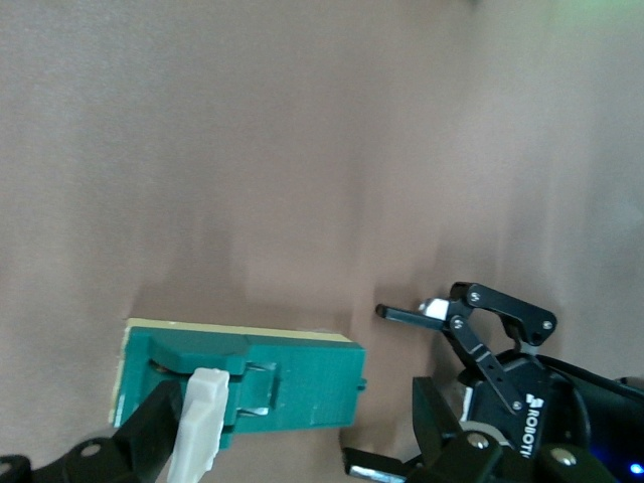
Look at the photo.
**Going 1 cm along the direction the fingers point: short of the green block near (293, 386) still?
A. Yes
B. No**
A.

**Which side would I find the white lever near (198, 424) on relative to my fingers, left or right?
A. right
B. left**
B.

